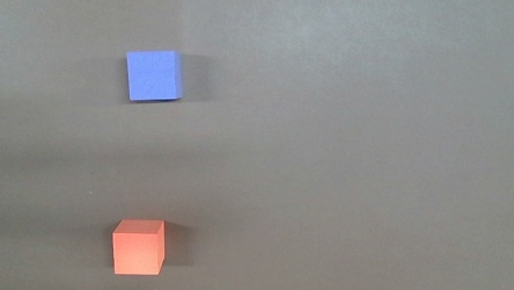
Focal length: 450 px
Cutting away the image from the bottom up, is the purple block near 152,77 gone before the orange block near 139,247?
no
If the photo were flipped upside down, which of the purple block near 152,77 or the orange block near 139,247 would end up nearer the top edge?
the orange block
